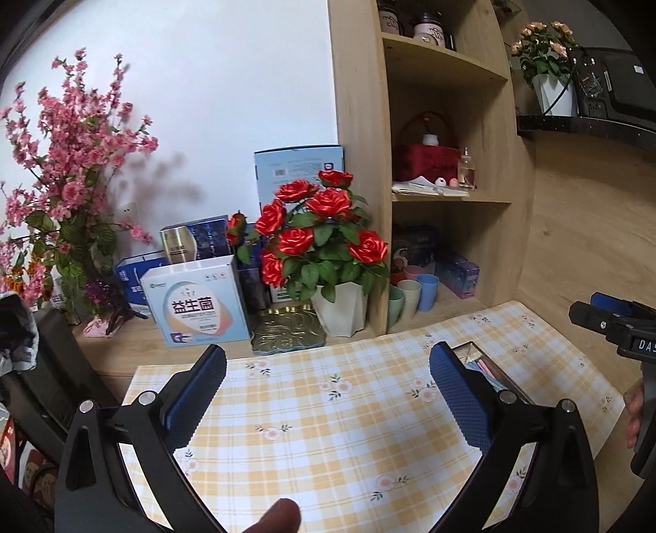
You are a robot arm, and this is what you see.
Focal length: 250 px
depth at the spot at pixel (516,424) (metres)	0.050
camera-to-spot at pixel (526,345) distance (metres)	0.503
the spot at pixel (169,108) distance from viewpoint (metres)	0.602
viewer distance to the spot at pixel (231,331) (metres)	0.657
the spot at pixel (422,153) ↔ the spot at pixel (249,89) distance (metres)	0.601
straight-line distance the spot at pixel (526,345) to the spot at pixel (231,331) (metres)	0.821
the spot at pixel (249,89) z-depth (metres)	0.641
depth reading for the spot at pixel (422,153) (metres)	0.678
